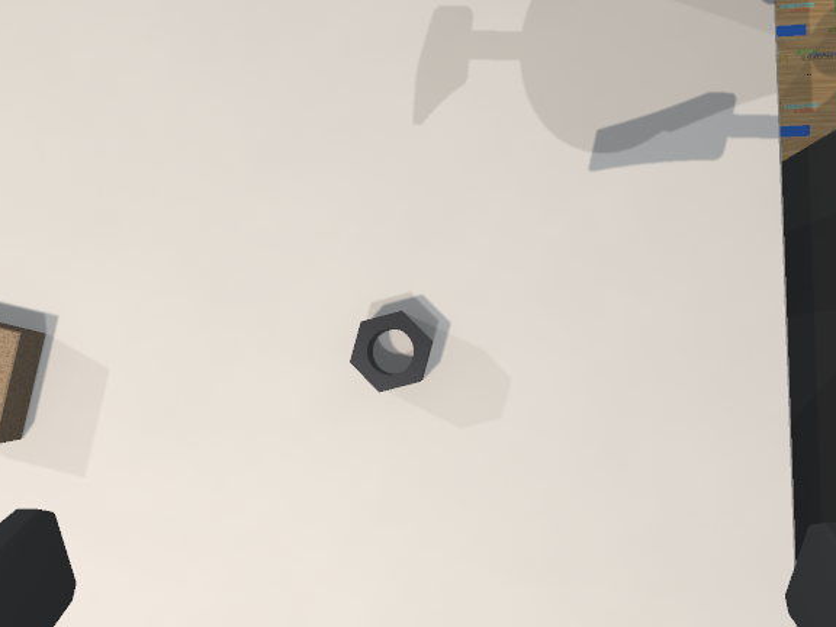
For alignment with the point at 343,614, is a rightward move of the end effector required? No.
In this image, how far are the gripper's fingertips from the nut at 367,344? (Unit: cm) 23.2 cm.
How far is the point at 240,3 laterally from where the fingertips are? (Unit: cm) 11.1 cm left.
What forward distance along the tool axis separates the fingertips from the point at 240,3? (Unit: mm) 322 mm.
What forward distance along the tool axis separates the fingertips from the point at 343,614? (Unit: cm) 17.7 cm.
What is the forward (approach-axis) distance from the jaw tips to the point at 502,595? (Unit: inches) 7.0 in.
